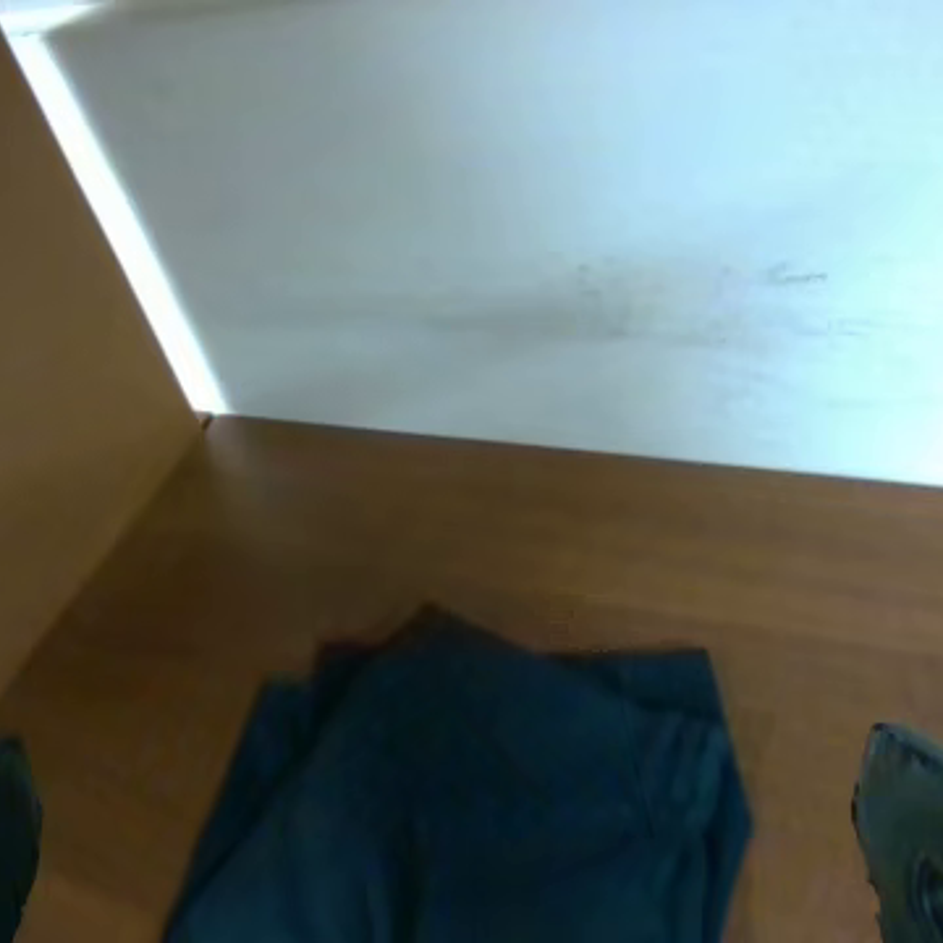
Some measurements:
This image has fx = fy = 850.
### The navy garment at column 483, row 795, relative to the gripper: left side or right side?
Right, no doubt.

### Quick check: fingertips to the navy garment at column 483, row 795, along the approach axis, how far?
Close to 27.4 centimetres.

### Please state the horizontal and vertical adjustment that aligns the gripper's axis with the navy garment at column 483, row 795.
Move the gripper 1.7 centimetres to the right and 29.6 centimetres down.

